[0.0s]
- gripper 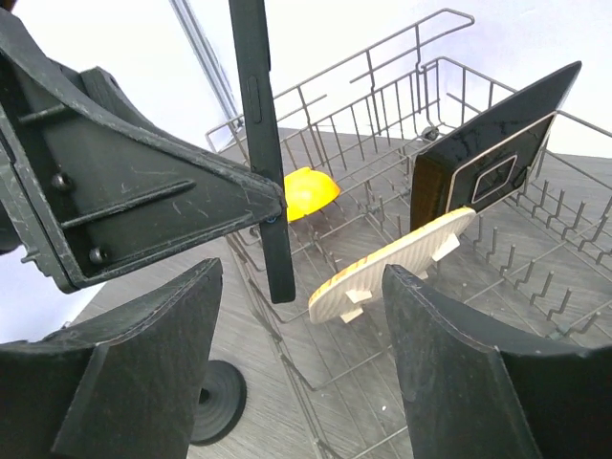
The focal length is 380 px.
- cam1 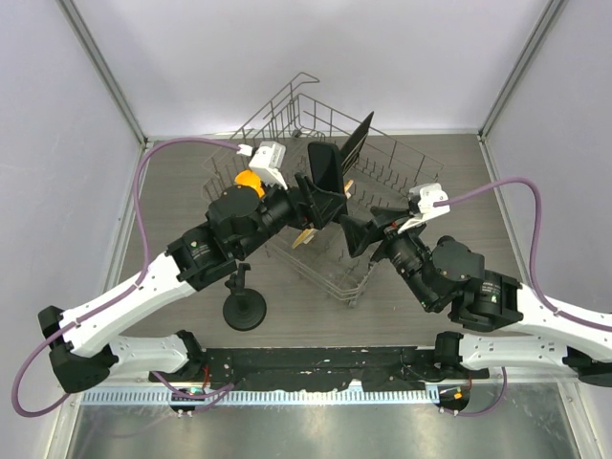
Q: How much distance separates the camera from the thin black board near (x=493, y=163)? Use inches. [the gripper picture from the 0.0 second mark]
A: roughly 16.7 inches
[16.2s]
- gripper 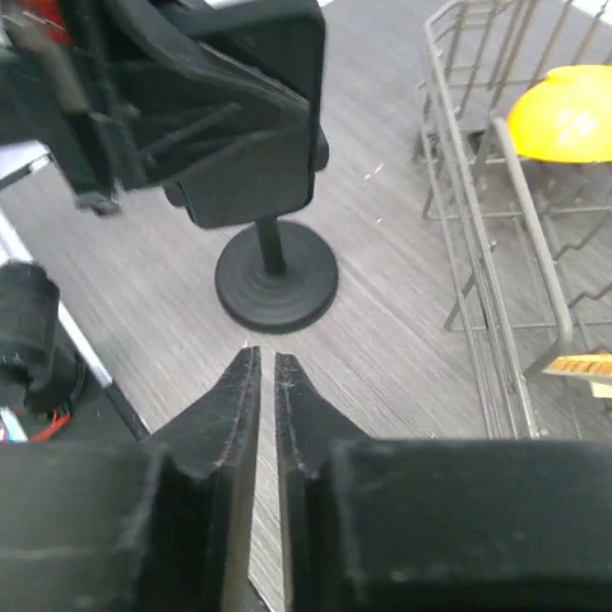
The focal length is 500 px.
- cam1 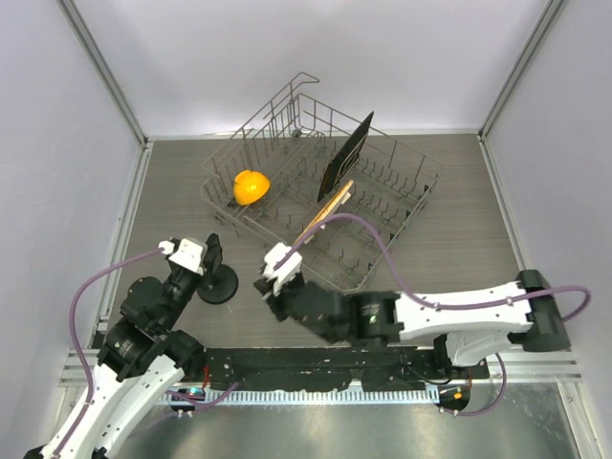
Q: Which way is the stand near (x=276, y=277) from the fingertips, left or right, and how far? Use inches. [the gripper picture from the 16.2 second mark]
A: right by 0.1 inches
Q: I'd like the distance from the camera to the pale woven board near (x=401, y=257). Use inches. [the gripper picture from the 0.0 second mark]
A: roughly 13.9 inches
